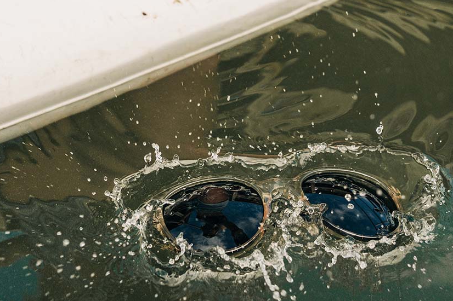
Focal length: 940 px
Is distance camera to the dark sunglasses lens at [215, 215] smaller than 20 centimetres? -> no
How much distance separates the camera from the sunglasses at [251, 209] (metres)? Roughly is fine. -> Around 0.53 metres.
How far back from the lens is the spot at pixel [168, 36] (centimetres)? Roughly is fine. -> 60 centimetres.
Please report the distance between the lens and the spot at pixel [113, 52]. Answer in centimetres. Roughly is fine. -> Somewhere near 59 centimetres.
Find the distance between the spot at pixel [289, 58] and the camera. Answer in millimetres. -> Its depth is about 629 millimetres.
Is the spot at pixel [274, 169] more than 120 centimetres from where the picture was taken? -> no
